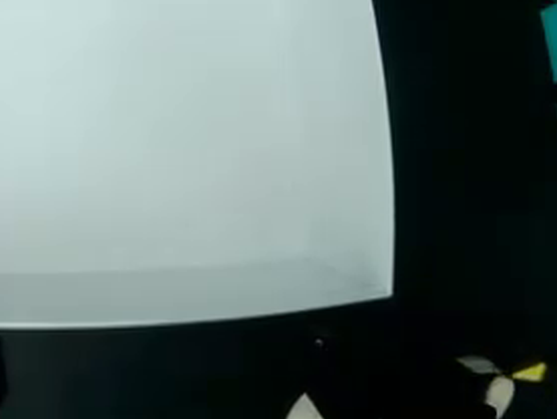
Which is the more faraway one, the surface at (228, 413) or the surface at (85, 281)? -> The surface at (228, 413)
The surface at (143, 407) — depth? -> 0.337 meters
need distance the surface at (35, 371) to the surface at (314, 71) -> 0.343 meters
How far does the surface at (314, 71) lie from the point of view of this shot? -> 0.318 meters
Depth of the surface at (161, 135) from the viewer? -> 0.329 meters
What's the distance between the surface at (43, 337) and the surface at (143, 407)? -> 0.110 meters
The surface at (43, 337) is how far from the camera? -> 0.309 meters
